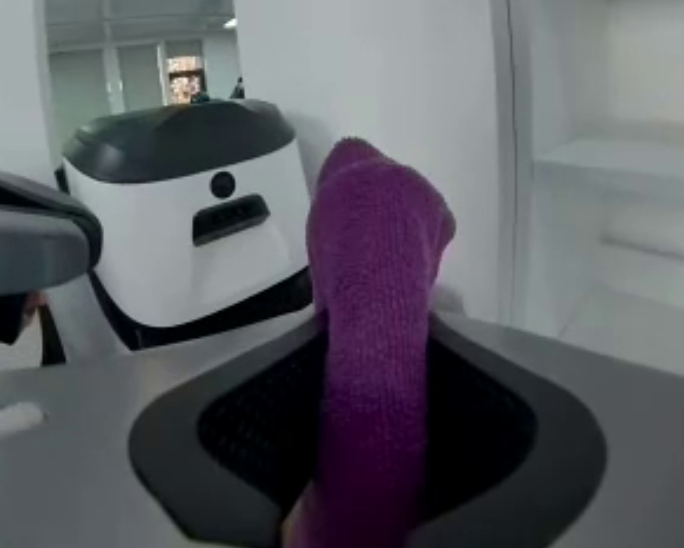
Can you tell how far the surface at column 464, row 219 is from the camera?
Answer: 63.8 centimetres
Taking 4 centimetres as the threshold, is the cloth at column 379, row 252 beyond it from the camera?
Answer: Yes
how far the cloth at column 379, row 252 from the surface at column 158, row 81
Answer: 680.5 centimetres
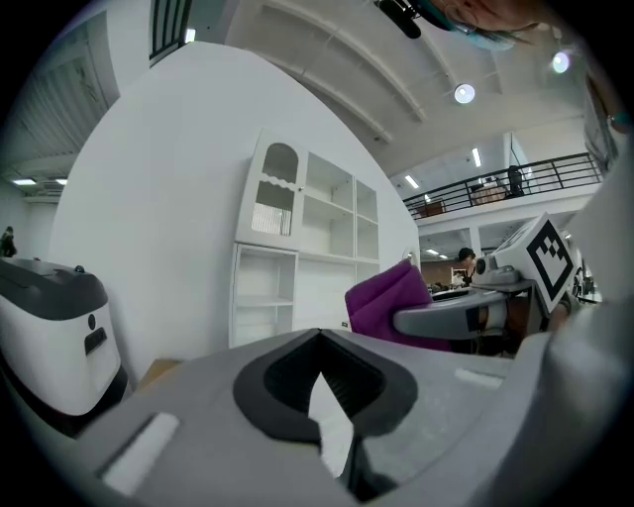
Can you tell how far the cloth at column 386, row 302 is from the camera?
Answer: 13.1 centimetres
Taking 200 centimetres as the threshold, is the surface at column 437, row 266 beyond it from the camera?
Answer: Yes
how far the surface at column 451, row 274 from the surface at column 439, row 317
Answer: 784.8 centimetres
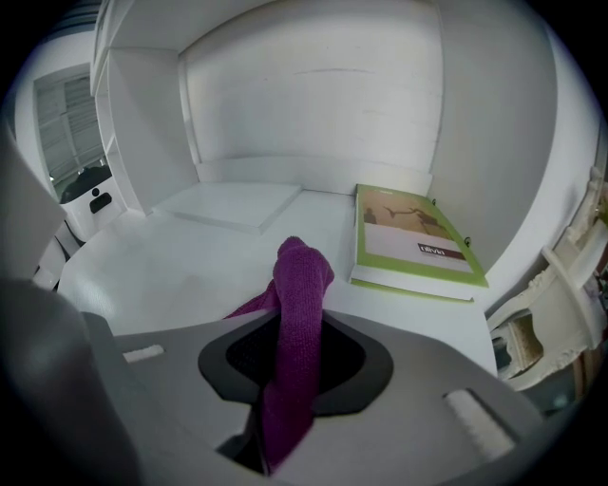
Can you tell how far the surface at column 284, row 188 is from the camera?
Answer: 31.8 centimetres
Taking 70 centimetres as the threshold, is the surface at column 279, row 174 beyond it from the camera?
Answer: No
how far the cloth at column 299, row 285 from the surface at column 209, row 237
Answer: 19.0 centimetres
